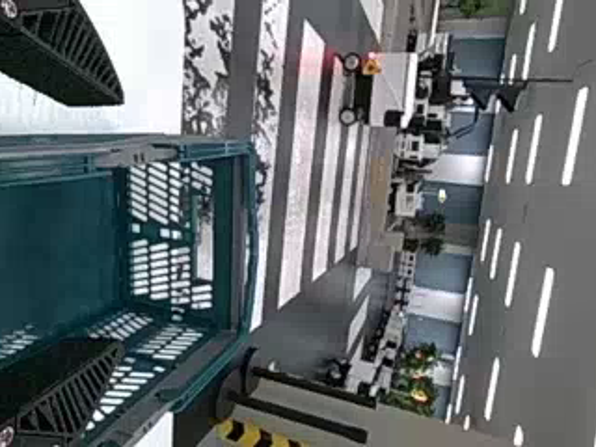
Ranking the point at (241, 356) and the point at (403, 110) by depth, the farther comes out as the point at (403, 110).
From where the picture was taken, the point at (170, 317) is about 0.4 meters away.
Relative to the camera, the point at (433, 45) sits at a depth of 7.9 meters.
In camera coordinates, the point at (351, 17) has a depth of 4.2 meters.
